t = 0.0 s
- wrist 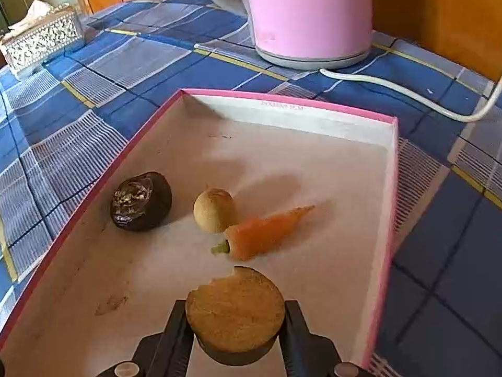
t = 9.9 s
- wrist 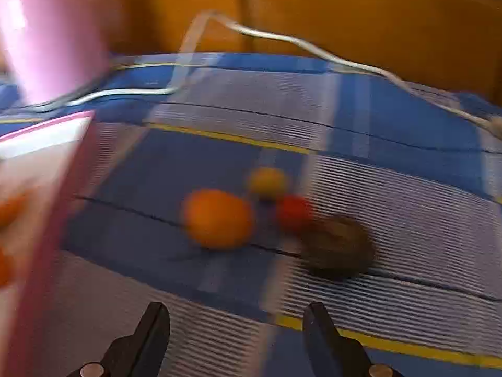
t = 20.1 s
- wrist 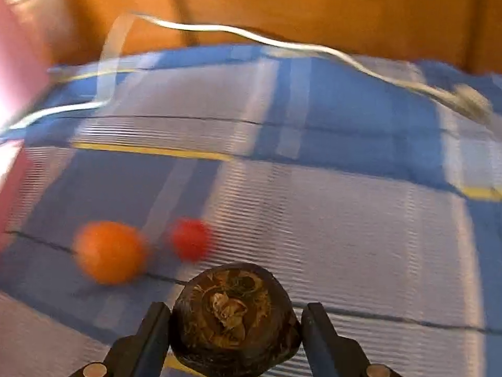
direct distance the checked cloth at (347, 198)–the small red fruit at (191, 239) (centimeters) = 10.4
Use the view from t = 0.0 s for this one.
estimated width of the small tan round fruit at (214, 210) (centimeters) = 2.5
